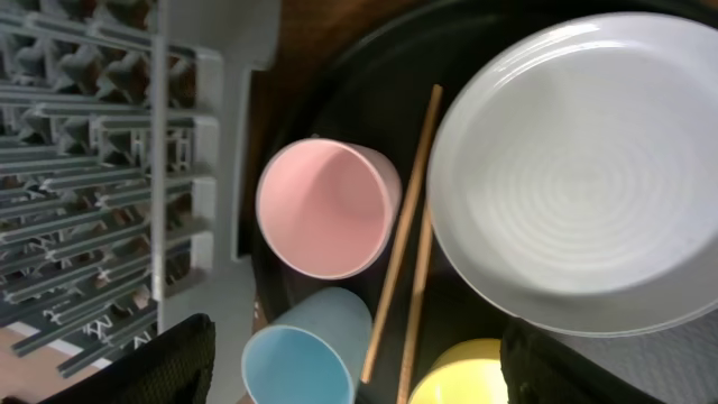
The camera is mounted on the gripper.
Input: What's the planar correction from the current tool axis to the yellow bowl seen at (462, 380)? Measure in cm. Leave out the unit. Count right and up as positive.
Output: (8.1, -17.0)
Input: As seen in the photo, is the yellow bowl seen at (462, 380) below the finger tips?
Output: yes
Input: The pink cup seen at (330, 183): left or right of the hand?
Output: left
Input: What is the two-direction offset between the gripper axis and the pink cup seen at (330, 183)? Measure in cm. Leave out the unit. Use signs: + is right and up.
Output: (-2.0, -2.8)
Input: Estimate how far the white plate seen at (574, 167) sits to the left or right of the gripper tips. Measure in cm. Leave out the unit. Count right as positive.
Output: 13.6
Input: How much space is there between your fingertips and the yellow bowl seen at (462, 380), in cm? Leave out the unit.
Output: 22.6
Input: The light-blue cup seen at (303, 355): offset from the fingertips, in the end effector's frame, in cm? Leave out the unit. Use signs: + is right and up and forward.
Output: (-3.8, -13.8, 11.9)
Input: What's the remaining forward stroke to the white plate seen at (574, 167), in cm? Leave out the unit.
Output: 14.4
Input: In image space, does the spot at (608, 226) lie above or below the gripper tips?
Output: above
